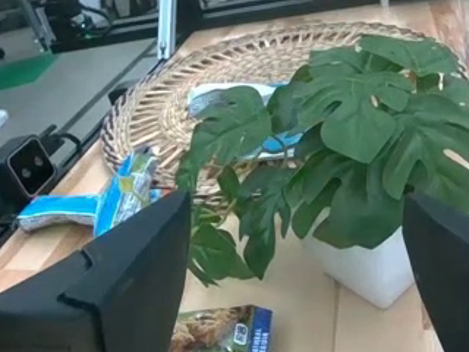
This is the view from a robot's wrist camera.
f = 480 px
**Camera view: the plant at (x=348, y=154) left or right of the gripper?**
Right.

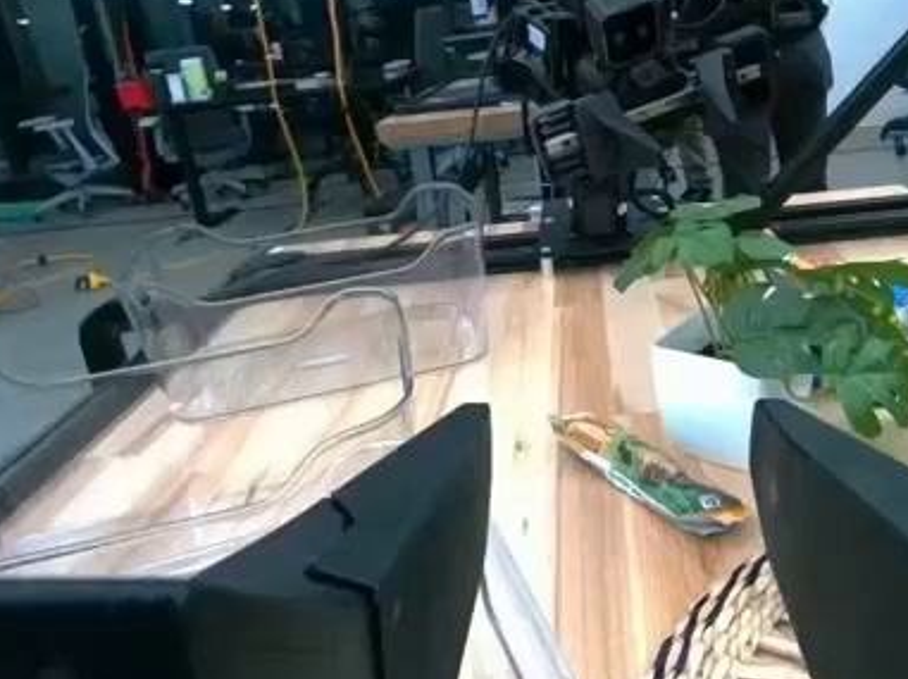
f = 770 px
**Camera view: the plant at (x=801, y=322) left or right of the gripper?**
Right.

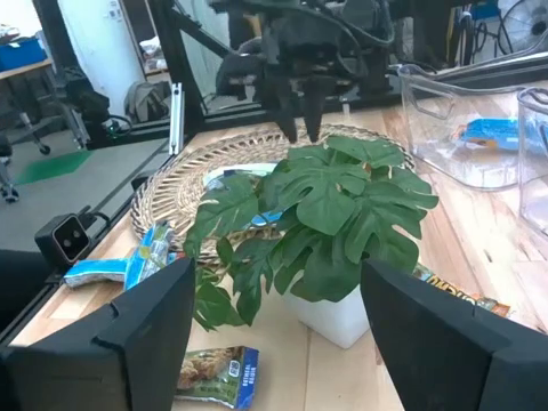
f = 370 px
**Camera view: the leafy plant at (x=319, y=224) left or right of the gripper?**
Right.

